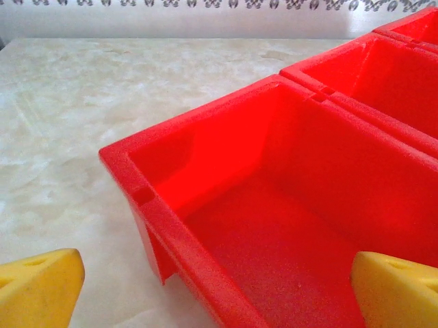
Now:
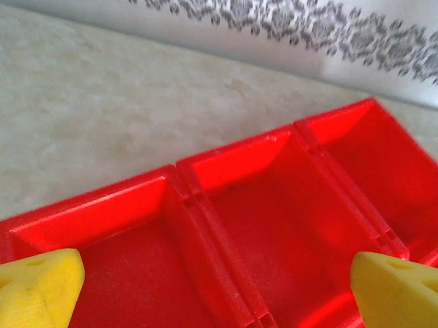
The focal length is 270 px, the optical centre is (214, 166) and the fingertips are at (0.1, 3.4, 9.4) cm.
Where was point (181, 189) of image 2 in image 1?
[302, 89]
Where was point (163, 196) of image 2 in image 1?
[274, 115]
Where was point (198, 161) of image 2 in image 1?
[304, 66]
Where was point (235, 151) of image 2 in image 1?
[333, 57]
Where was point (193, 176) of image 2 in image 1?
[307, 77]
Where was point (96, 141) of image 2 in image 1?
[154, 118]
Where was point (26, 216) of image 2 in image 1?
[135, 138]
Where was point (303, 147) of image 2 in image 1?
[398, 45]
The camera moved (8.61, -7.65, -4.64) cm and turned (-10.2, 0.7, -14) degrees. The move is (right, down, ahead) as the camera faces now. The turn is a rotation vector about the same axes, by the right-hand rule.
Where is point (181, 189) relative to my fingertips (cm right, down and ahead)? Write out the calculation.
Match in image 1: (302, 89)
Lens distortion: small
Corrected for the turn = (302, 89) rotated by (10.2, -0.7, 14) degrees = (327, 60)
Shift in x = 327 − 181 = 146 px
Pixels from centre = 327 − 214 = 113 px
Depth = (focal length × move right − pixels from centre × move ahead) / shift = (270 × 8.61 − 113 × (-4.64)) / 146 = (2324.7 − (-524.32)) / 146 = 2849.02 / 146 = 19.5 cm
Right of the camera = (x − centre x) × depth / focal length = (181 − 214) × 19.5 / 270 = -2.4 cm
Down from the camera = (y − centre y) × depth / focal length = (189 − 166) × 19.5 / 270 = 1.7 cm
Offset = (right, down, depth) − fingertips = (-2.4, 1.7, 19.5) − (0.1, 3.4, 9.4) = (-2.5, -1.7, 10.1) cm
Between the fingers? no
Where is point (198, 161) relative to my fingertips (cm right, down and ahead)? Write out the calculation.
Match in image 1: (304, 66)
Lens distortion: small
Corrected for the turn = (304, 66) rotated by (10.2, -0.7, 14) degrees = (337, 35)
Shift in x = 337 − 198 = 139 px
Pixels from centre = 337 − 214 = 123 px
Depth = (focal length × move right − pixels from centre × move ahead) / shift = (270 × 8.61 − 123 × (-4.64)) / 139 = (2324.7 − (-570.72)) / 139 = 2895.42 / 139 = 20.8 cm
Right of the camera = (x − centre x) × depth / focal length = (198 − 214) × 20.8 / 270 = -1.2 cm
Down from the camera = (y − centre y) × depth / focal length = (161 − 166) × 20.8 / 270 = -0.4 cm
Offset = (right, down, depth) − fingertips = (-1.2, -0.4, 20.8) − (0.1, 3.4, 9.4) = (-1.3, -3.8, 11.4) cm
Between the fingers? no
